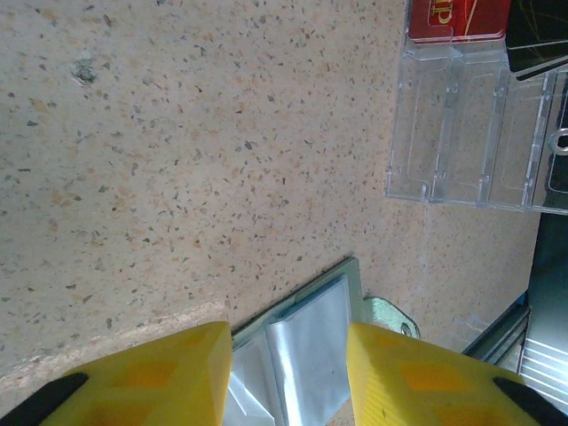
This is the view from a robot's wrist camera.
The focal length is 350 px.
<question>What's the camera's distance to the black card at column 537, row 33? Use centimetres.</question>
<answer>20.1 cm</answer>
